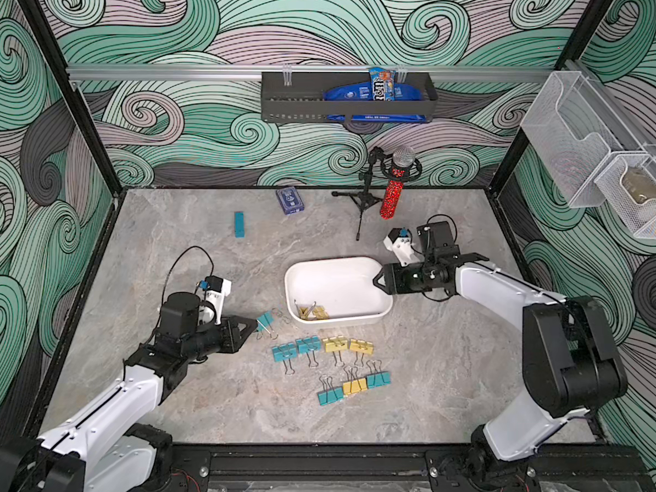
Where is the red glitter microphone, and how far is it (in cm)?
(405, 156), 92.0 cm
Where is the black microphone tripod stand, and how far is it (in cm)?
(372, 170), 104.7 cm
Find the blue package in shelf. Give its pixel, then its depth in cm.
(362, 90), 93.8 cm
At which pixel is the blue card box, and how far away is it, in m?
(291, 202), 1.180 m
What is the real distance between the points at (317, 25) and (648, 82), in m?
0.65
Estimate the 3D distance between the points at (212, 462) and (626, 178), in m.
0.91
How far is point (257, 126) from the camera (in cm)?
112.3
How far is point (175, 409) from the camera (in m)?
0.82
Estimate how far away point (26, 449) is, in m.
0.43
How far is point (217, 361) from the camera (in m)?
0.89
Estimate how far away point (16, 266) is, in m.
0.83
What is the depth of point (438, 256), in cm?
75.6
